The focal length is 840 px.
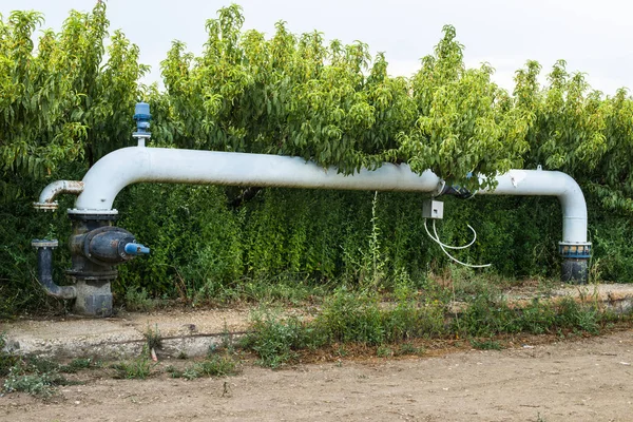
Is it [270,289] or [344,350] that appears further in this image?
[270,289]

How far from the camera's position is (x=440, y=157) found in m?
9.30

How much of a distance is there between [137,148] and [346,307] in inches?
101

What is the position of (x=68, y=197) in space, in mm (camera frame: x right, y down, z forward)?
(-2542, -135, 8547)

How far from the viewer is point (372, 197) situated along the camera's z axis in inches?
416

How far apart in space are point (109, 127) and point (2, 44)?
1.86 metres

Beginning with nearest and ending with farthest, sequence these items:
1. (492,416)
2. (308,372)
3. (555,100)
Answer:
(492,416) → (308,372) → (555,100)

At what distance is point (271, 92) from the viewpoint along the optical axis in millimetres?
9039

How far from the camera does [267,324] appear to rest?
7586mm

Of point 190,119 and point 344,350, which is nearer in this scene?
point 344,350

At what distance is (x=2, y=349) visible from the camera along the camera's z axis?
6.75 m

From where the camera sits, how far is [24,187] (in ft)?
27.8

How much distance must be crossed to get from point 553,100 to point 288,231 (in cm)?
433

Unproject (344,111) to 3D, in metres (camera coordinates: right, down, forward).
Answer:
(0.30, -1.08, 9.05)

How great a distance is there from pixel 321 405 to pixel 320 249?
4237 millimetres

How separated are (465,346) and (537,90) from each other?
5144 mm

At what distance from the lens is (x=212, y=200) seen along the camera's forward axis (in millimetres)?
9445

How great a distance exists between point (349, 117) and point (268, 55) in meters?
1.12

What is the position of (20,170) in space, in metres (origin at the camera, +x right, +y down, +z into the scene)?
(-2.91, -0.40, 8.22)

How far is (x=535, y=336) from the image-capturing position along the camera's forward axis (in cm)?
899

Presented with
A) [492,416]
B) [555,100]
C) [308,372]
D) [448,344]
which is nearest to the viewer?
[492,416]

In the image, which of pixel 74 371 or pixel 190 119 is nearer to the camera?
pixel 74 371

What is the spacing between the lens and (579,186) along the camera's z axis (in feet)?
39.9
